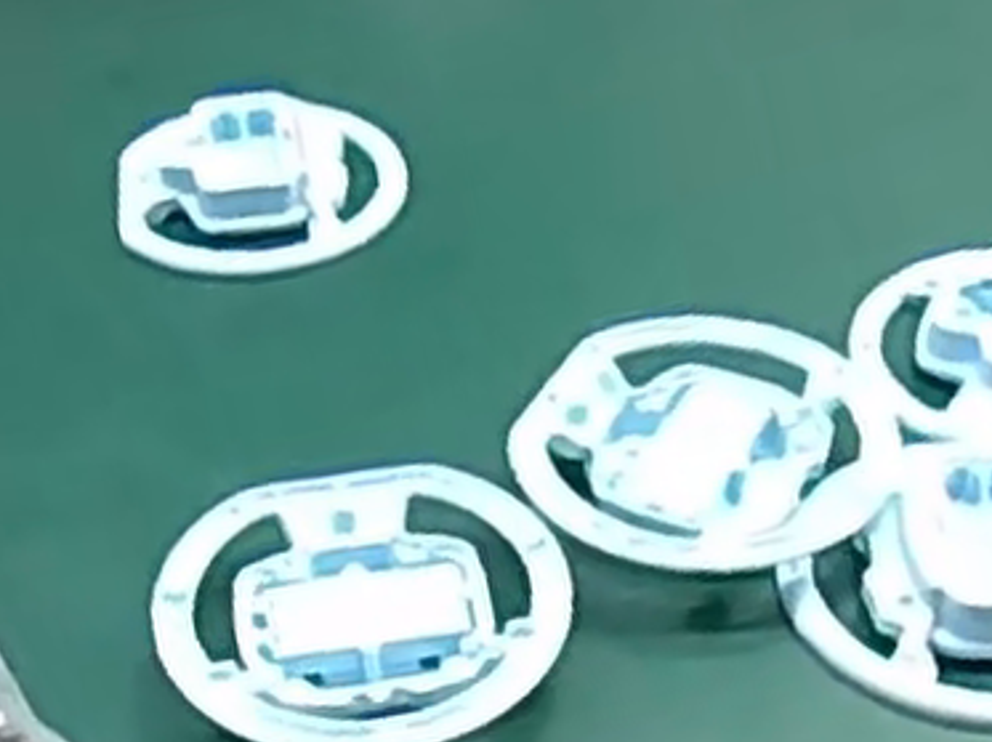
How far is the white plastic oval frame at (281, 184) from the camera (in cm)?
65.5
